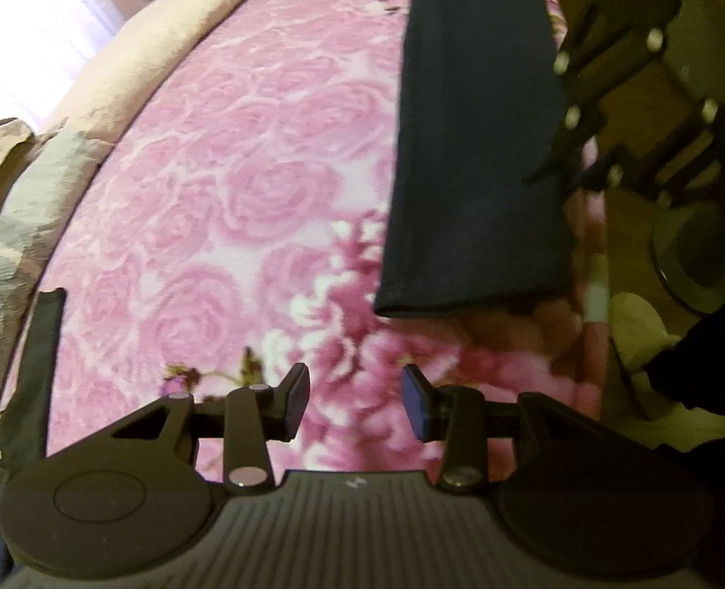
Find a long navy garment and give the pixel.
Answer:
(471, 166)

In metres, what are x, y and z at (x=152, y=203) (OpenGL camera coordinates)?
(-0.263, 0.112, -0.399)

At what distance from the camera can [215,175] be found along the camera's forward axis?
14.48 inches

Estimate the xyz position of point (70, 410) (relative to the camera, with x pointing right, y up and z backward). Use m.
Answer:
(-0.333, -0.137, -0.311)

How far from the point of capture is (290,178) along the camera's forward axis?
0.318 metres

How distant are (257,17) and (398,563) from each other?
881 mm

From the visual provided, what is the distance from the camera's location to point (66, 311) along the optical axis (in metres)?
0.389

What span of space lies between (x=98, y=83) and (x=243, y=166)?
57.7 cm

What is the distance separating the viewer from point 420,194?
9.61 inches

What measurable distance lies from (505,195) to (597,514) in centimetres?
21.2

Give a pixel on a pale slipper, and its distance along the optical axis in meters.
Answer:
[638,327], 0.604 meters

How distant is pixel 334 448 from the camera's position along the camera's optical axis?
0.673ft

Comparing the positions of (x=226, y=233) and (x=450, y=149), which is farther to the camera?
(x=226, y=233)

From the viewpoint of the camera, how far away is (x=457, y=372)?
0.201 meters

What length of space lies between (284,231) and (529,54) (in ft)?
0.955

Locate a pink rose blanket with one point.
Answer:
[245,189]

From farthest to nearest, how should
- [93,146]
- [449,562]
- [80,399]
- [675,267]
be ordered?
1. [675,267]
2. [93,146]
3. [80,399]
4. [449,562]

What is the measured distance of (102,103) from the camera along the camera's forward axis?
1.680 ft

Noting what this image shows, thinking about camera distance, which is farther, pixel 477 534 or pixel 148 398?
pixel 148 398

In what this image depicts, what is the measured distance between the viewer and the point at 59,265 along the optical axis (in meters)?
0.448

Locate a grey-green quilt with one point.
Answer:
(14,225)
